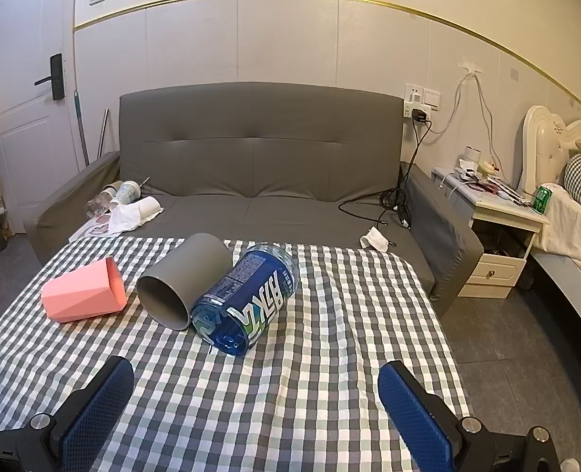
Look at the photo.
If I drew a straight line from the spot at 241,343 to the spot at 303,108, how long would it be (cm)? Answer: 97.7
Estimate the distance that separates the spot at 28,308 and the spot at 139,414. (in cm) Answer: 24.6
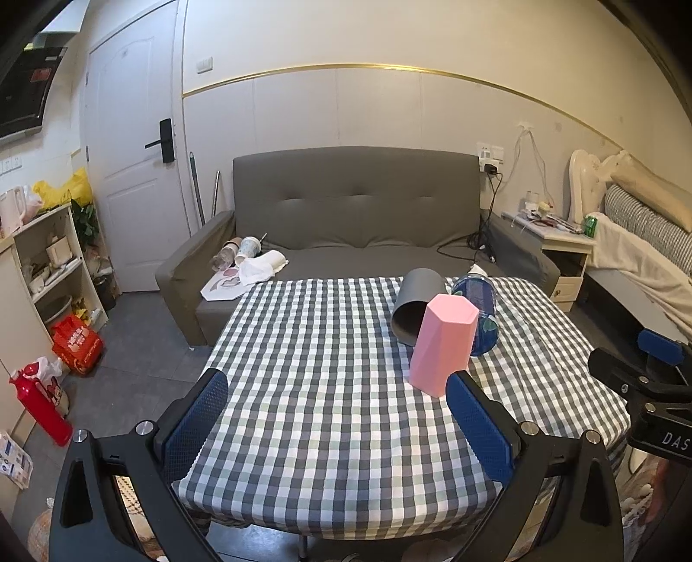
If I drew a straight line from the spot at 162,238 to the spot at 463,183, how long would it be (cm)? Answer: 165.3
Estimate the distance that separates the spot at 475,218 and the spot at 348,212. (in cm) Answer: 60.0
